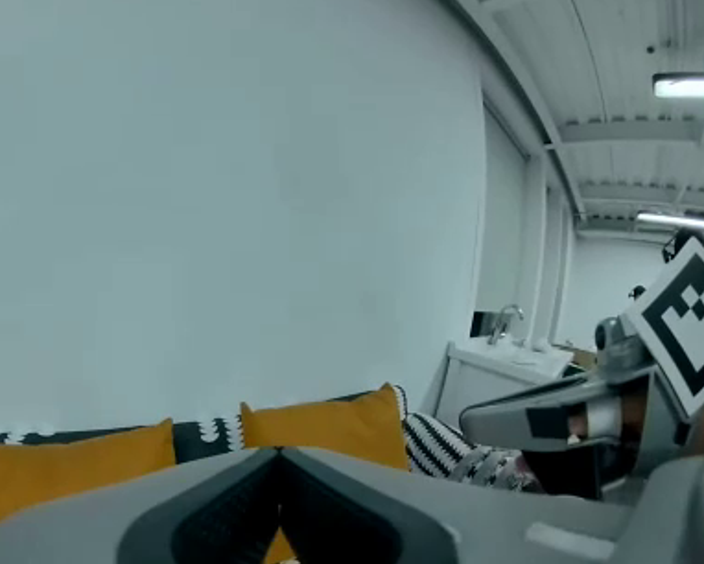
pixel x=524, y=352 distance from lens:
158.8 centimetres.
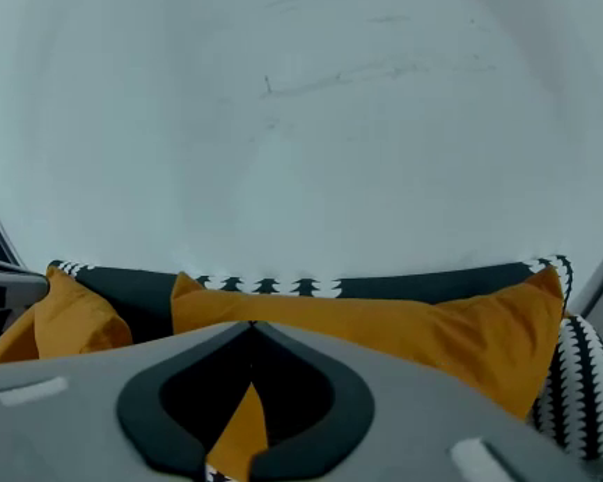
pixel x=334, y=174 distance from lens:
27.1 centimetres.
